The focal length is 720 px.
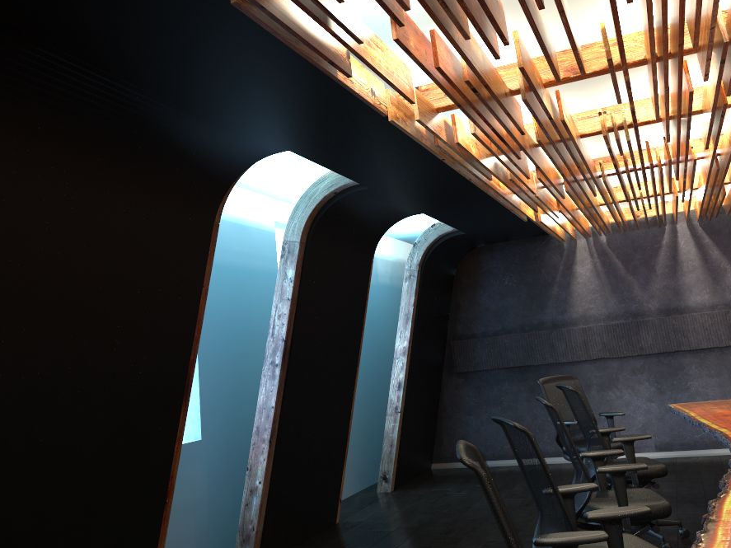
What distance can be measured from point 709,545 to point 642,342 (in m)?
7.61

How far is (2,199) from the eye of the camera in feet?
11.5

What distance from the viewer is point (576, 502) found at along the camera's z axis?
15.8 feet

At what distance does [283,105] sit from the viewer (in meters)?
4.07

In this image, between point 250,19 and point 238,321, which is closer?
point 250,19

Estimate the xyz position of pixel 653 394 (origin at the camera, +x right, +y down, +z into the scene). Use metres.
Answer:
(3.76, 1.54, 9.87)

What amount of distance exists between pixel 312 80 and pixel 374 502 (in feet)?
20.6

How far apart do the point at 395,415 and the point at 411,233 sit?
3.63 meters

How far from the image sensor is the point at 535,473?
3.66m

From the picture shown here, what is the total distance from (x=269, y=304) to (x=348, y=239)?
1.48 m

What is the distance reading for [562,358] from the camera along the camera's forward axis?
10306mm

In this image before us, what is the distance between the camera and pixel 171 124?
413 cm

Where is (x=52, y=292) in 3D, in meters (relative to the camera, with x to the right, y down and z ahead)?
(-1.67, 0.09, 3.90)

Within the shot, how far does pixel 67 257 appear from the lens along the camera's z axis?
13.0 ft

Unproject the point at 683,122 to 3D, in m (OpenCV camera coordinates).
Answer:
(2.33, -1.11, 5.22)

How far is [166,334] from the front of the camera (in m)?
4.84

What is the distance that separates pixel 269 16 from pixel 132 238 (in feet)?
6.93

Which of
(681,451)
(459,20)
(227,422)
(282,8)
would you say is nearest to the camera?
(282,8)

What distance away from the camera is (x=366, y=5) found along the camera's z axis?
4.03m

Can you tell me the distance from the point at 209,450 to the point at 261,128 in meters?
3.53

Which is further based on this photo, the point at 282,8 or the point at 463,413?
the point at 463,413

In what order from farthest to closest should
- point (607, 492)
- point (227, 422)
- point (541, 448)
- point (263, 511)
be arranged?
point (541, 448)
point (227, 422)
point (263, 511)
point (607, 492)

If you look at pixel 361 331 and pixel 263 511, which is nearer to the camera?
pixel 263 511
